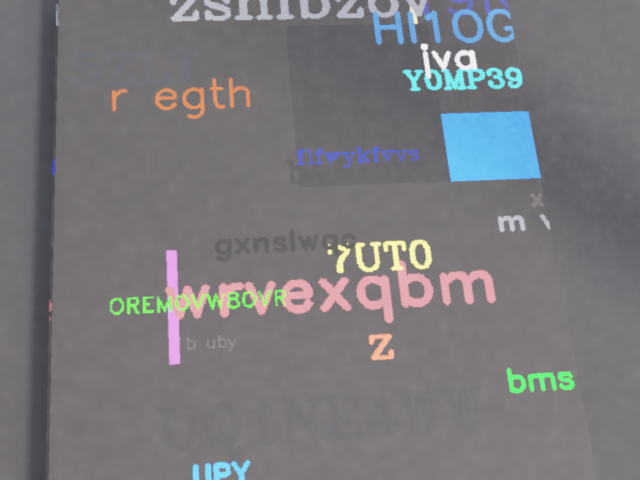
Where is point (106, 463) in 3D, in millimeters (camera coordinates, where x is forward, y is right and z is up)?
(267, -61, -63)

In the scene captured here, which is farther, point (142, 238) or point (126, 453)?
point (142, 238)

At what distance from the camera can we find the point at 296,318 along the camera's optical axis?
0.29 metres

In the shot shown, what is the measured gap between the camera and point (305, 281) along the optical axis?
11.53 inches

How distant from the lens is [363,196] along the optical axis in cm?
30.6

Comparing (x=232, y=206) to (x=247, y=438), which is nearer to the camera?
(x=247, y=438)

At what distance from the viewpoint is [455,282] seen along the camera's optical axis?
297 millimetres

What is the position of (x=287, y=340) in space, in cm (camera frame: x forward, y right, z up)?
(28.5, -1.0, -3.0)

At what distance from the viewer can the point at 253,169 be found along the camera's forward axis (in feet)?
1.00

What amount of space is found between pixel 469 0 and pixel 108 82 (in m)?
0.13

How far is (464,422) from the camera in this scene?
0.921ft

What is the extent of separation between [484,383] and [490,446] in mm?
19

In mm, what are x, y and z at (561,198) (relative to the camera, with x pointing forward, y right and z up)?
(322, 83, 14)

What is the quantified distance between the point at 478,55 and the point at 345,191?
7.2 cm

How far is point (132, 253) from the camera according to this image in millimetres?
291

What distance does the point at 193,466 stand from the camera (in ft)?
0.88

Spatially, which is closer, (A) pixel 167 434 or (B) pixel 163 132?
(A) pixel 167 434

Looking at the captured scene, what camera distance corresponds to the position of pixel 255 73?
12.58 inches

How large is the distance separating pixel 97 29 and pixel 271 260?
10.2cm

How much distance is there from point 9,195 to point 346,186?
109 millimetres
